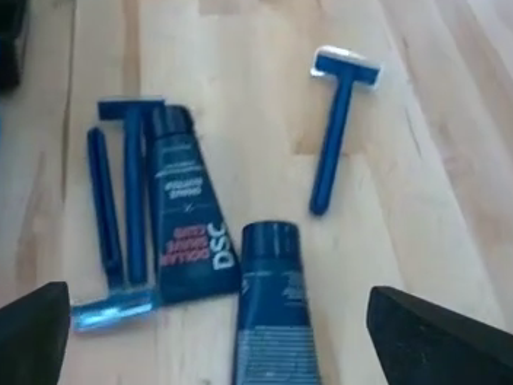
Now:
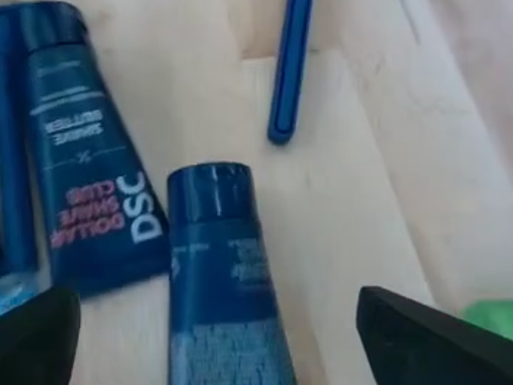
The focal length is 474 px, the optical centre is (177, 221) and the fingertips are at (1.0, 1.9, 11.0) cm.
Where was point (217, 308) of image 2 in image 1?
[271, 315]
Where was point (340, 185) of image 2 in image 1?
[358, 247]
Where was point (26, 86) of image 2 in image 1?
[153, 158]
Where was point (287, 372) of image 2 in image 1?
[314, 365]
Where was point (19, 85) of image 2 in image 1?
[148, 157]
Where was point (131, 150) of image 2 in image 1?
[217, 207]
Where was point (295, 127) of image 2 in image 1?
[329, 205]
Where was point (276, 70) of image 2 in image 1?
[317, 165]
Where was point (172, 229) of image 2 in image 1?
[244, 261]
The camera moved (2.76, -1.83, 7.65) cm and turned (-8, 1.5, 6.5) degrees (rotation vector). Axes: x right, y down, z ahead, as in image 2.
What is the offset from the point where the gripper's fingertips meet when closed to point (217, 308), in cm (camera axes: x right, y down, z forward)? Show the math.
Match in image 1: (271, 315)
Lens distortion: small
Corrected for the turn = (271, 315) rotated by (8, -1.5, -6.5) degrees = (263, 237)
Disparity in y = 237 - 308 = -71 px
Pixels from centre = 237 - 221 = 16 px
Depth = (focal length * move down - pixels from centre * move ahead) / disparity = (474 * (-1.83) - 16 * 7.65) / (-71) = (-867.42 - 122.4) / (-71) = -989.82 / (-71) = 13.9 cm
Right of the camera = (x - centre x) * depth / focal length = (217 - 177) * 13.9 / 474 = 1.2 cm
Down from the camera = (y - centre y) * depth / focal length = (308 - 221) * 13.9 / 474 = 2.6 cm
Offset = (right, down, depth) - fingertips = (1.2, 2.6, 13.9) - (1.0, 1.9, 11.0) = (0.2, 0.7, 2.9) cm
Between the fingers? no
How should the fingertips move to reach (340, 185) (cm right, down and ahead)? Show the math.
Match in image 1: (358, 247)
Lens distortion: small
Corrected for the turn = (358, 247) rotated by (8, -1.5, -6.5) degrees = (343, 161)
Disparity in y = 161 - 185 = -24 px
Pixels from centre = 161 - 221 = -60 px
Depth = (focal length * move down - pixels from centre * move ahead) / disparity = (474 * (-1.83) - (-60) * 7.65) / (-24) = (-867.42 - (-459)) / (-24) = -408.42 / (-24) = 17.0 cm
Right of the camera = (x - centre x) * depth / focal length = (340 - 177) * 17.0 / 474 = 5.8 cm
Down from the camera = (y - centre y) * depth / focal length = (185 - 221) * 17.0 / 474 = -1.3 cm
Offset = (right, down, depth) - fingertips = (5.8, -1.3, 17.0) - (1.0, 1.9, 11.0) = (4.8, -3.2, 6.0) cm
Between the fingers? no
